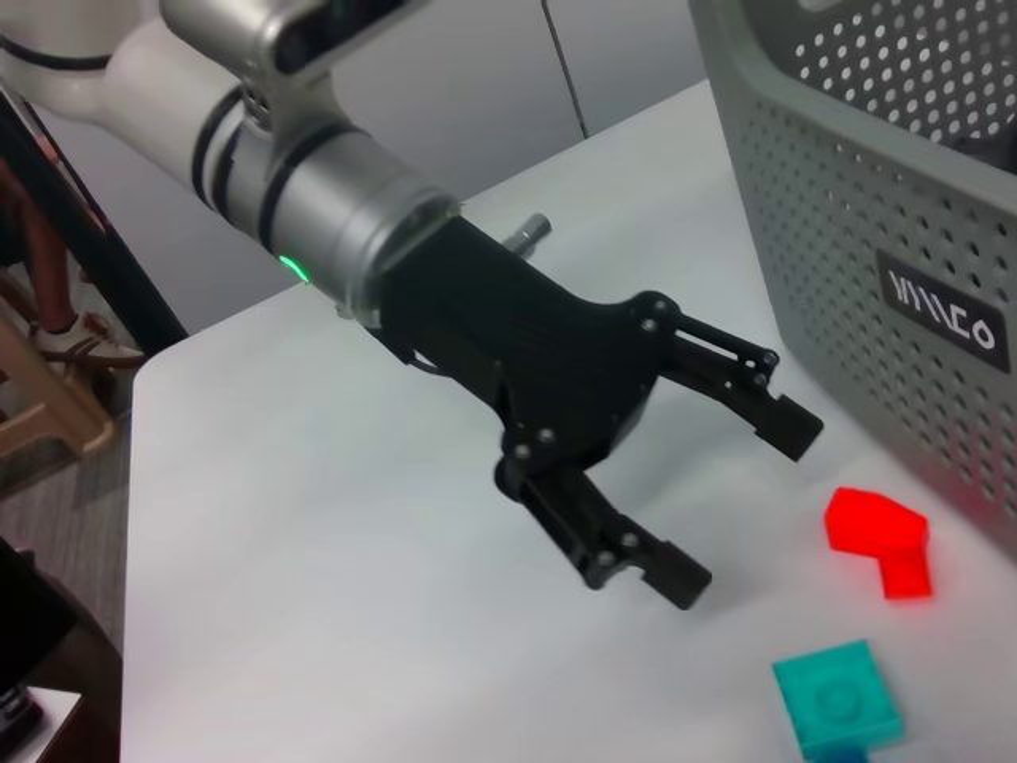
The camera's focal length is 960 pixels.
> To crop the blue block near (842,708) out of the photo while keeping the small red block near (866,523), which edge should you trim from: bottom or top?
Bottom.
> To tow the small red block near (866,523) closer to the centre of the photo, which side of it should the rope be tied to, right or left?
Left.
